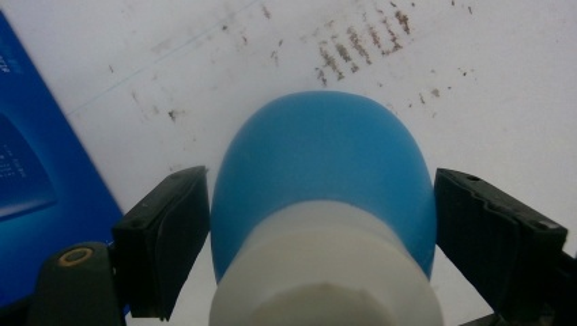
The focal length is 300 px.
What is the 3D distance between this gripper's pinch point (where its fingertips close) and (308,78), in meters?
0.122

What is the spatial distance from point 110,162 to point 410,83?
0.239 meters

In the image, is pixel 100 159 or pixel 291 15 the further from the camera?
pixel 100 159

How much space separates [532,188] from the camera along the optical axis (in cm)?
21.7

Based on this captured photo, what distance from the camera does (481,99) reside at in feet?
0.682

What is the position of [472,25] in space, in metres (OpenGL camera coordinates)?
(0.125, 0.094, -0.199)

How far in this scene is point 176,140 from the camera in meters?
0.231

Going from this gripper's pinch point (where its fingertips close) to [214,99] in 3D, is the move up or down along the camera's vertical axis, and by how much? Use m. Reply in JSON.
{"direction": "up", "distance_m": 0.055}

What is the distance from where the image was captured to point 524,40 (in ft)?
0.652

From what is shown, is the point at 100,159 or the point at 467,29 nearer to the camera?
the point at 467,29

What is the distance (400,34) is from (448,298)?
20.9cm

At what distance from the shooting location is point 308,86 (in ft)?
0.706

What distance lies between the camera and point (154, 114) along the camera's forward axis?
0.228 m

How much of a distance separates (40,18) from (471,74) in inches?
12.55

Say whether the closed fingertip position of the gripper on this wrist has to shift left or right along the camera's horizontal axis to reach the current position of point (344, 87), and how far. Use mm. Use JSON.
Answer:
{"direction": "right", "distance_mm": 31}

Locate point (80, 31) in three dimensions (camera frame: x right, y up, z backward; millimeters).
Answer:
(-156, 99, -220)

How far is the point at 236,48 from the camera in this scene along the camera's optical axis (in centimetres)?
21.4

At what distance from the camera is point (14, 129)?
0.620ft

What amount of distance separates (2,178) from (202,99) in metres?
0.127

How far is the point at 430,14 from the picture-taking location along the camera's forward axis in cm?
20.0

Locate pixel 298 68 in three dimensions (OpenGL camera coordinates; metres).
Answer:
(0.007, 0.069, -0.213)

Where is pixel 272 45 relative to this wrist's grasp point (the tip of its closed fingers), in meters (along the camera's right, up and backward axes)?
(-0.021, 0.092, -0.098)

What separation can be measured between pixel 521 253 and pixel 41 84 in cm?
29.9

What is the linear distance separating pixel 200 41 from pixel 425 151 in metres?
0.184
